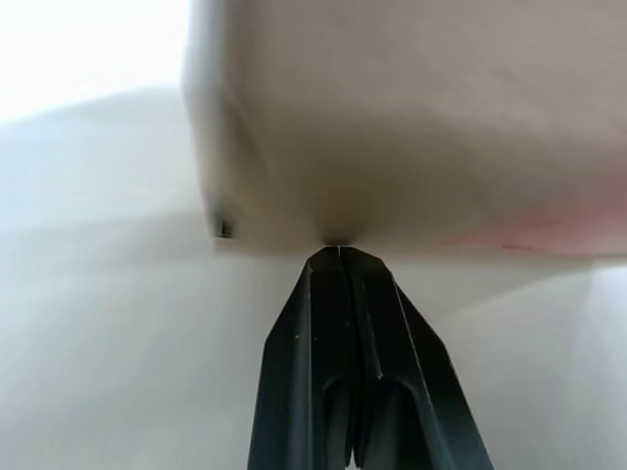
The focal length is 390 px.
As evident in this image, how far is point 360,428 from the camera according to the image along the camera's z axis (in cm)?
6.3

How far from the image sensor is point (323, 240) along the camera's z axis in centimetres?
8.5

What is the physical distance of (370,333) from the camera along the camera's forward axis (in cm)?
6.3

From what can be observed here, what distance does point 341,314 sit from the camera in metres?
0.066

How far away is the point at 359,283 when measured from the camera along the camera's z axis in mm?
74

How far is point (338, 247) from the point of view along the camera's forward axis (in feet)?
0.298

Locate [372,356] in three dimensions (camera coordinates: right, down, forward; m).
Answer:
(0.009, 0.019, 0.059)

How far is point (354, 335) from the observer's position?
6.3 centimetres

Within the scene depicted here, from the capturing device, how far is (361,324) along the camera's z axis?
6.6cm

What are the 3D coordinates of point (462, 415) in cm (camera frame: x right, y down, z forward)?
(2.2, 2.7, 5.7)

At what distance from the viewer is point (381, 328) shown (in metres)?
0.064

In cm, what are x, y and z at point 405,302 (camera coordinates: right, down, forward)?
(1.7, 1.2, 7.2)

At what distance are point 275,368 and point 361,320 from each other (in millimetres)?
16
